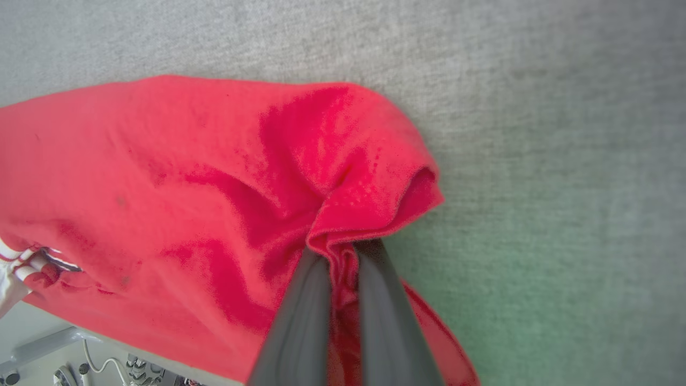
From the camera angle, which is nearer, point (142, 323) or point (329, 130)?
point (329, 130)

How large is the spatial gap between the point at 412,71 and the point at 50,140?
0.219m

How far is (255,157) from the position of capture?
9.5 centimetres

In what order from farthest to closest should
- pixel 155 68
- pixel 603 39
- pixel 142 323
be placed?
1. pixel 142 323
2. pixel 155 68
3. pixel 603 39

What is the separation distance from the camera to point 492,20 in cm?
7.2

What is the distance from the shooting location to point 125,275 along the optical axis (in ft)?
0.499

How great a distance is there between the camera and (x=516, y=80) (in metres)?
0.073

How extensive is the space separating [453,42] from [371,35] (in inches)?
0.99

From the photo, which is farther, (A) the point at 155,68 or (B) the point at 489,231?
(A) the point at 155,68

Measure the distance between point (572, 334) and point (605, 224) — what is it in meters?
0.038

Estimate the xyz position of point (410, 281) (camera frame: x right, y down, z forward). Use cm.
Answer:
(2.5, 3.4, 9.5)

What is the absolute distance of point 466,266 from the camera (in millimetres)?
88

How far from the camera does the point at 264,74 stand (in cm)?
9.8

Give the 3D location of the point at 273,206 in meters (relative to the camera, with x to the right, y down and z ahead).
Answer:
(-0.027, 0.007, 0.104)

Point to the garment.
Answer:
(214,187)

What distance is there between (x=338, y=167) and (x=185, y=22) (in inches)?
3.58

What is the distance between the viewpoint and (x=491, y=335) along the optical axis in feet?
0.296

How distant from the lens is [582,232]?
74mm
